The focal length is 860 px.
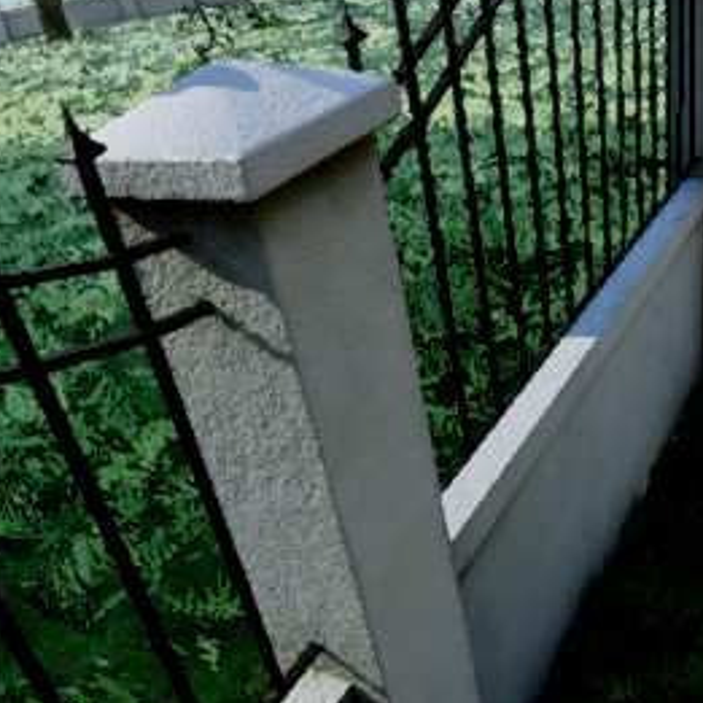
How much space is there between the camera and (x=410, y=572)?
204 centimetres

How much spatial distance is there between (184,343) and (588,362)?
1.98 metres

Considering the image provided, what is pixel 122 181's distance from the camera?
5.05 ft

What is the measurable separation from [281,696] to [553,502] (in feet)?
5.18

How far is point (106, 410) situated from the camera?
18.5 ft

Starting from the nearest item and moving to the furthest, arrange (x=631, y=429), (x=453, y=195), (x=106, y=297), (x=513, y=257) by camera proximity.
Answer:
(x=513, y=257)
(x=631, y=429)
(x=106, y=297)
(x=453, y=195)

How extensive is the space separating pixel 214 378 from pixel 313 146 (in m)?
0.51

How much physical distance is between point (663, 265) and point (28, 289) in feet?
19.2

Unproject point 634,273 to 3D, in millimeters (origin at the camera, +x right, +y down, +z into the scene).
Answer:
(1267, -337, 3774)

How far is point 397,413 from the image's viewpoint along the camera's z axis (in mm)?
1912

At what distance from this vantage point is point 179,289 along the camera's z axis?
5.49ft

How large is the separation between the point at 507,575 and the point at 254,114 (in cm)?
195

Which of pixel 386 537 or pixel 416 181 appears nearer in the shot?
pixel 386 537

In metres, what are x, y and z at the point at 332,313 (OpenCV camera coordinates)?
(-0.03, -0.07, 1.68)

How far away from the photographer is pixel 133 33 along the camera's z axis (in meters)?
25.1

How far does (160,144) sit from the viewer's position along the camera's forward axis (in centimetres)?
149

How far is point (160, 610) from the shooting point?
428 cm

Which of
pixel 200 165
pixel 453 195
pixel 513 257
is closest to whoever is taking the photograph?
pixel 200 165

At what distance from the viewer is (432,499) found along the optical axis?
6.86 ft

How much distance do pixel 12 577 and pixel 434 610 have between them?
3.34 meters

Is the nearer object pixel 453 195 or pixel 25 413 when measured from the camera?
pixel 25 413

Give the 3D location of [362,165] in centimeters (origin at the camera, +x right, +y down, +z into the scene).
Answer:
(3, -35, 171)

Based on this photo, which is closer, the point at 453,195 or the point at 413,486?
the point at 413,486
